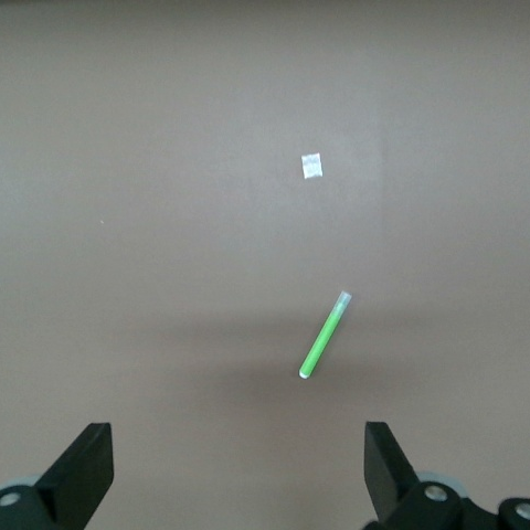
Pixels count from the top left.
Query: How far from the tips of my gripper is the light green pen @ <322, 336>?
(a) 0.198 metres (b) 0.424 metres
Result: (b)
